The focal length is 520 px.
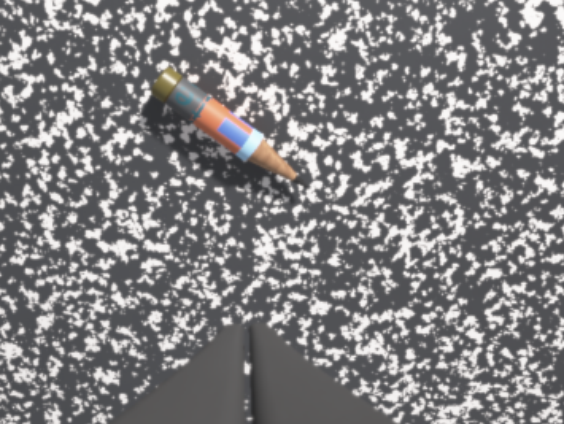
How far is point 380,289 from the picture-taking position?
0.943 feet

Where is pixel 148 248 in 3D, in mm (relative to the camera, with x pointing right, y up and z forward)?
(-70, -19, 270)

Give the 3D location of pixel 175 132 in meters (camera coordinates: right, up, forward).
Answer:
(-0.052, 0.039, 0.250)

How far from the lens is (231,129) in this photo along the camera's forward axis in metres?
0.24

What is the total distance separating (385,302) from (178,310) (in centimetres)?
11.2

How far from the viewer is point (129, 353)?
291 millimetres

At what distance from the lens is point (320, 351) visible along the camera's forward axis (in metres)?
0.30

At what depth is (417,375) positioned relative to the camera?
0.31 metres

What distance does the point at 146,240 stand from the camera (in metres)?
0.27

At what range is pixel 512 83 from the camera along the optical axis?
0.25m

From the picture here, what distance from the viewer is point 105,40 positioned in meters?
0.23
